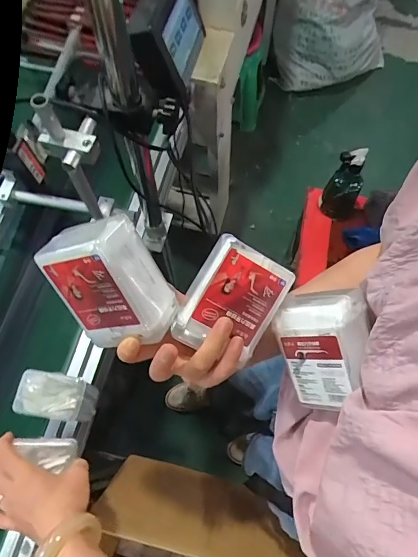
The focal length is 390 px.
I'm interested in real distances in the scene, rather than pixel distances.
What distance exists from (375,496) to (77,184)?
459mm

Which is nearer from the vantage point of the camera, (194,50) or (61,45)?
(194,50)

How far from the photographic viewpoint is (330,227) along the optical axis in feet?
2.96

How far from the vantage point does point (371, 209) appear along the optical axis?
35.77 inches

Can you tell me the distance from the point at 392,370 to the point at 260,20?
1544mm

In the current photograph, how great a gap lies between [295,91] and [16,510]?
5.349 ft

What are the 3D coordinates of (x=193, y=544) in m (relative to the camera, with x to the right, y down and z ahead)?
(-0.022, 0.383, 0.555)

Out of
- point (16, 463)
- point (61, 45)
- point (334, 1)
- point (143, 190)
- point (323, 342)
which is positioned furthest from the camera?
point (334, 1)

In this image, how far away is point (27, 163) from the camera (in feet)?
1.97

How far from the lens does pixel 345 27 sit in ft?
4.18

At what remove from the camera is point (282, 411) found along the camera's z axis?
0.45 meters

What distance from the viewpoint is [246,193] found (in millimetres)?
1453

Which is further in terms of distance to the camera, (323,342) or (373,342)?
(323,342)

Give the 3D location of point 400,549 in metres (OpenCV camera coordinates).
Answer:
(0.105, 0.148, 0.204)

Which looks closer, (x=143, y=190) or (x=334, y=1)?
(x=143, y=190)

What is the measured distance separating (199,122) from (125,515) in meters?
0.84

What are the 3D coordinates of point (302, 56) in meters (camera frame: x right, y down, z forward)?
(0.351, -0.823, 1.478)

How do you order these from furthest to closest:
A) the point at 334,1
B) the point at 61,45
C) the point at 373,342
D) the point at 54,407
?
the point at 334,1 → the point at 61,45 → the point at 54,407 → the point at 373,342

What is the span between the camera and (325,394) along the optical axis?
1.163ft

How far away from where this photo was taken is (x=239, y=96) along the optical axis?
144.3cm

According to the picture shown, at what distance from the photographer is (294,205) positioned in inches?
55.02

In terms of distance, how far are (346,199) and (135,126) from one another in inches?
23.09

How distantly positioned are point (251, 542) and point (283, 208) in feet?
3.52
